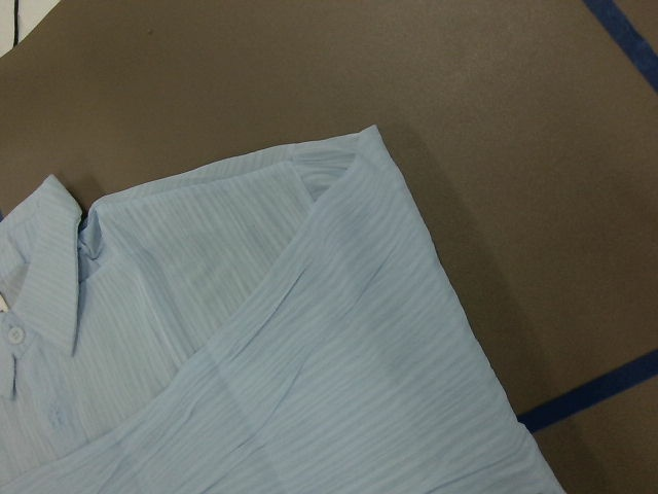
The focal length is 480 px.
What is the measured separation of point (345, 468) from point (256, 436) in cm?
5.6

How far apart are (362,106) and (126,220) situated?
173 millimetres

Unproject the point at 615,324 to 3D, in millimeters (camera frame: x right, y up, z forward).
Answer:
(131, -36, 218)

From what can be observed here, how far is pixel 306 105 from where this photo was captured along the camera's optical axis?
28.0 cm

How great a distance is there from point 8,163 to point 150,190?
141mm

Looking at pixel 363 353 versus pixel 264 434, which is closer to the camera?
pixel 363 353

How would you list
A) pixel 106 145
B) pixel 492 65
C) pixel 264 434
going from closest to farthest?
pixel 492 65 < pixel 264 434 < pixel 106 145

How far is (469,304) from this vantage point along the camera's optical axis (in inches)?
9.50

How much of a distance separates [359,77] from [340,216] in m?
0.081

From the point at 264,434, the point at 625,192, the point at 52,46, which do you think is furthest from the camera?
the point at 52,46

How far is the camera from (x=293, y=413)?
0.268 metres

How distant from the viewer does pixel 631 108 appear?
22.1 centimetres

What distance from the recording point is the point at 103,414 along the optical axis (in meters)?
0.318

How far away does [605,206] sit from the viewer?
0.223 metres

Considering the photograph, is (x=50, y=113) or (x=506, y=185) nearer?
(x=506, y=185)

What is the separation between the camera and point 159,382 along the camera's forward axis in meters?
0.303

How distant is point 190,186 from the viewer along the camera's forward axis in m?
0.304

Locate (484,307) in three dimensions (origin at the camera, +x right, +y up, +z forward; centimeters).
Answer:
(7.7, -3.1, 23.8)

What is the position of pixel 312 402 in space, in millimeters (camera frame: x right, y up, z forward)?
(-10, -87, 264)

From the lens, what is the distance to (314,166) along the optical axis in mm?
273

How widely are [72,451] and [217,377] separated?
0.131 metres

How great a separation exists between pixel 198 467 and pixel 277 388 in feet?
0.239

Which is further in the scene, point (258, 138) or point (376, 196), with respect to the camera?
point (258, 138)
